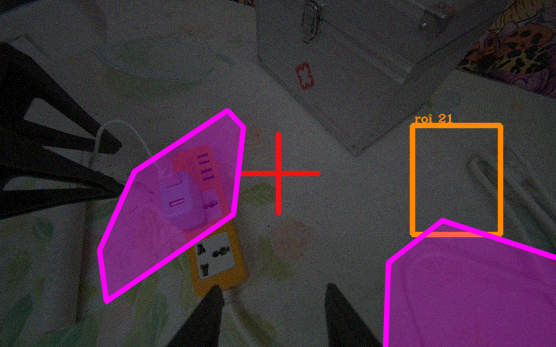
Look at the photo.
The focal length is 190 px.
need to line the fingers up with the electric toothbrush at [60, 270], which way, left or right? left
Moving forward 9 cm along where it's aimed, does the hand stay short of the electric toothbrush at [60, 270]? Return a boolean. false
